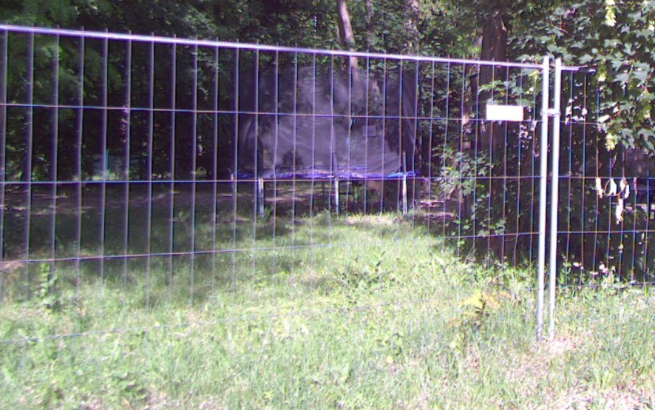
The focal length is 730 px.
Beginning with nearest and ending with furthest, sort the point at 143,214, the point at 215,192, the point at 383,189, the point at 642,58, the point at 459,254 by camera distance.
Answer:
the point at 642,58 < the point at 459,254 < the point at 143,214 < the point at 383,189 < the point at 215,192

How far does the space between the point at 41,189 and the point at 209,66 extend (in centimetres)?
596

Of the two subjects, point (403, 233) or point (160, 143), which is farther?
point (160, 143)

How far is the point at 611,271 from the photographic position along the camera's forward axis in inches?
240

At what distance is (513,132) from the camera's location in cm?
818

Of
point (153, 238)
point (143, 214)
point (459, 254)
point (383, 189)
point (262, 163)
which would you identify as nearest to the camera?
point (459, 254)

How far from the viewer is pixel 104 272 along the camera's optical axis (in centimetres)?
755

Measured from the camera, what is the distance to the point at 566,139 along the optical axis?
6.79 meters

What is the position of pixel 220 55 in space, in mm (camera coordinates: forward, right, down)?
(18322, -2545, -3505)

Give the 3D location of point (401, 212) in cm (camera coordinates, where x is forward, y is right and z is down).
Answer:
(1334, 138, 13)

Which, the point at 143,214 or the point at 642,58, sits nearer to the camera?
the point at 642,58

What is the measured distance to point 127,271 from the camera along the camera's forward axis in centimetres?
771

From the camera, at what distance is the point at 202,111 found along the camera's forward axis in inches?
866

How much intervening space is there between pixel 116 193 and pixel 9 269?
12.0 metres

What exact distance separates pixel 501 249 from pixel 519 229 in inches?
13.4

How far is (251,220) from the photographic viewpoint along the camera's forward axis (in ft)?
39.7

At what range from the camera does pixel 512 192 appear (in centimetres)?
714

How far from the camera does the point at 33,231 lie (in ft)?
32.6

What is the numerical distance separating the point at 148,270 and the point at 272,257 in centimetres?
132

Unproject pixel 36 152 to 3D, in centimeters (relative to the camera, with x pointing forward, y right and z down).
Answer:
(3027, -1091, -204)

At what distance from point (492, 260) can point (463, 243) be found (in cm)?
117

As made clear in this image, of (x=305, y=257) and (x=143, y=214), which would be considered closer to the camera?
(x=305, y=257)

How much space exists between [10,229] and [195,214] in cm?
434
